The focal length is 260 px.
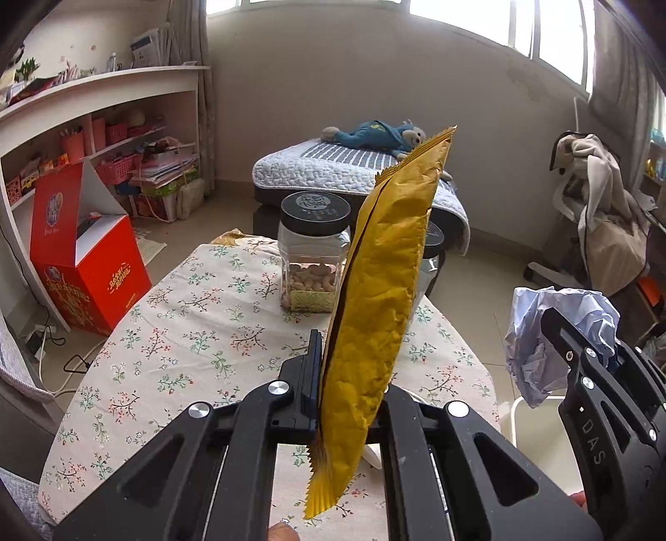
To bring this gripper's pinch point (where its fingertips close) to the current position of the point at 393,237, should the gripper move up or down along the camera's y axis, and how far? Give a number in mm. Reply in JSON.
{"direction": "up", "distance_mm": 45}

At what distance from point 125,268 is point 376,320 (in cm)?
80.2

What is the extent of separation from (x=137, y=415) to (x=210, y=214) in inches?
42.83

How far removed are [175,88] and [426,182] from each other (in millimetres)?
1226

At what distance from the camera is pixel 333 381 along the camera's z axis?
0.222ft

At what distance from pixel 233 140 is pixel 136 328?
112.7 cm

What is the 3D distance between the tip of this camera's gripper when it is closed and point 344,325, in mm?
64

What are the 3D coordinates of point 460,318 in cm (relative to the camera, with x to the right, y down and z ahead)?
(44.8, 14.3, 78.2)

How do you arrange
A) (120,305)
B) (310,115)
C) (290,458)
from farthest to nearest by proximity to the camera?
1. (310,115)
2. (120,305)
3. (290,458)

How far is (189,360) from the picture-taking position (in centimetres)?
30.4

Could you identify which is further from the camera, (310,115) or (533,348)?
(310,115)

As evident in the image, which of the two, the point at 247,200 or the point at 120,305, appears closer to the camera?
the point at 120,305

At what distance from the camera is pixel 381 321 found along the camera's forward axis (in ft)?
0.21

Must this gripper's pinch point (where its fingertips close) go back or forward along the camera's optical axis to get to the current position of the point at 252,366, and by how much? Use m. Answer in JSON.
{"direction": "forward", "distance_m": 0.186}

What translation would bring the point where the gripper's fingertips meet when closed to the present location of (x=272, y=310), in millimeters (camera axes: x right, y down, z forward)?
(-86, 19, 263)

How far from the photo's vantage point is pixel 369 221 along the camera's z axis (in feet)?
0.24

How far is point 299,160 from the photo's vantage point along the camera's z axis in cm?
62.6

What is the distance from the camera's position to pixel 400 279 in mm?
64

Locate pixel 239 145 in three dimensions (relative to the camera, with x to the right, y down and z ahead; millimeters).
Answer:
(-454, -666, 1137)

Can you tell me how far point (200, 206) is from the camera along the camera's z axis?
1188mm

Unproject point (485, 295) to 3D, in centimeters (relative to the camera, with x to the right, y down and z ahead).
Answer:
(63.0, 7.9, 88.4)

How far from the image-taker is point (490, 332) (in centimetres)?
73.9

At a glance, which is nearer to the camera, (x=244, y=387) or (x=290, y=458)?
(x=290, y=458)

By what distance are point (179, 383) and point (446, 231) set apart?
24.32 inches

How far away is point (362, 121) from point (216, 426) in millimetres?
1178

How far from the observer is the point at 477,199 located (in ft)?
3.49

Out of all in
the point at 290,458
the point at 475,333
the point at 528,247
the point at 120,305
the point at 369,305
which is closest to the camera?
the point at 369,305
